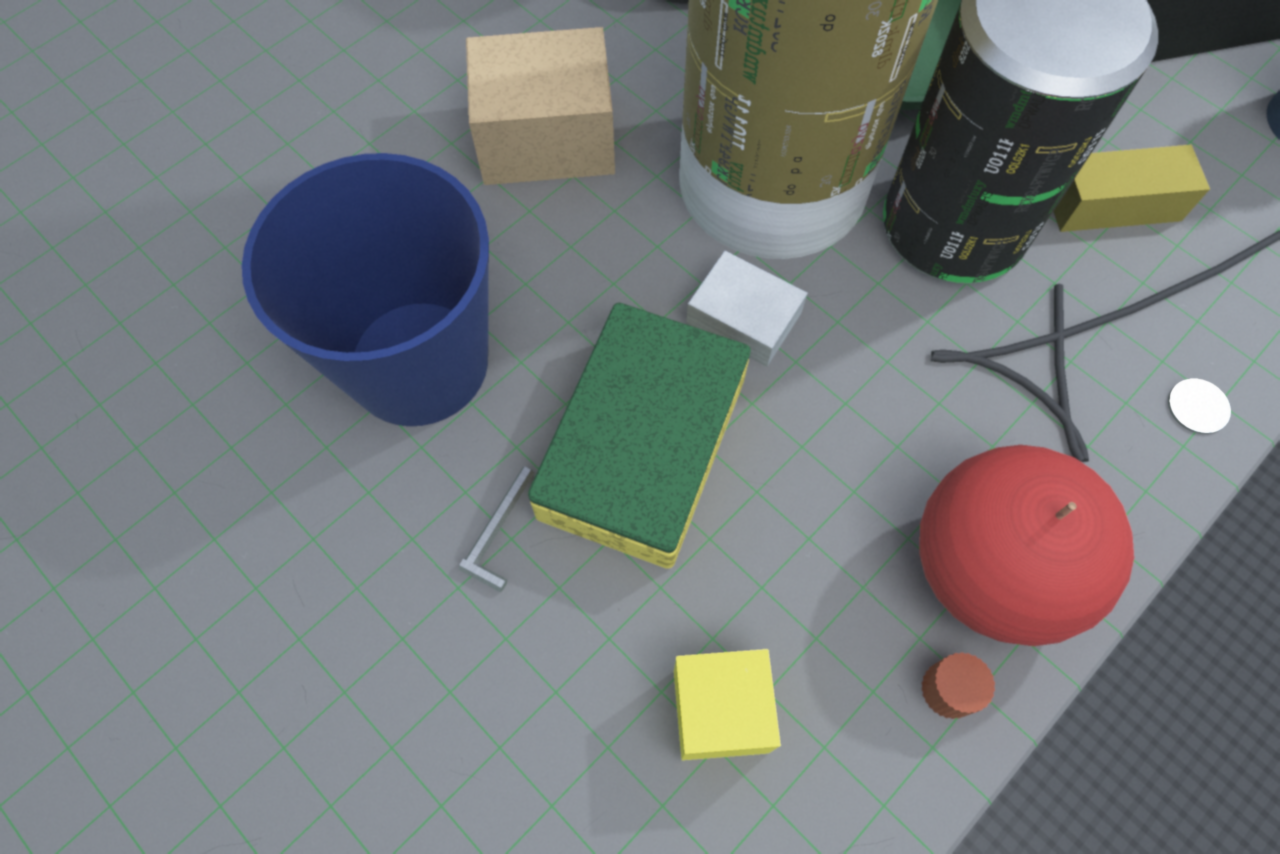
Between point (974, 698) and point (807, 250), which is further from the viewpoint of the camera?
point (807, 250)

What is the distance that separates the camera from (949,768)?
337 mm

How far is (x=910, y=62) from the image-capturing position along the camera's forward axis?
0.338 m

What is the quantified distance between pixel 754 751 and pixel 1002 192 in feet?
0.734

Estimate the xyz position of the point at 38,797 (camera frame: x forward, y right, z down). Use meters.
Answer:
(0.334, -0.213, 0.131)

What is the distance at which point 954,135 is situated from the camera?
346 mm

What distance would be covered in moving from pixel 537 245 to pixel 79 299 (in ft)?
0.663

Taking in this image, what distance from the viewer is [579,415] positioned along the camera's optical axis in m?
0.361

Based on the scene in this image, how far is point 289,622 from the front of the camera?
1.176ft

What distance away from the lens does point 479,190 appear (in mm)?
438

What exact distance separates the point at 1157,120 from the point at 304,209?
392mm

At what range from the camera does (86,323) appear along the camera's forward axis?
41.0cm

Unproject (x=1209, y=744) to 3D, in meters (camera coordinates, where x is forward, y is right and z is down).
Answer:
(1.099, 0.663, 0.369)

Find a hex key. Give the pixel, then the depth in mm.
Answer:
[491,532], 367 mm

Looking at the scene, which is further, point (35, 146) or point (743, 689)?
point (35, 146)

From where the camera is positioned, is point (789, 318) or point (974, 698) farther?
point (789, 318)

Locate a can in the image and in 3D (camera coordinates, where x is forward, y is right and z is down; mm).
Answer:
[1010,127], at (326, 128, -103)

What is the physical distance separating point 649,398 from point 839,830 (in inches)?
6.65

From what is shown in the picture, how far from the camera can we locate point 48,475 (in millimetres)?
382
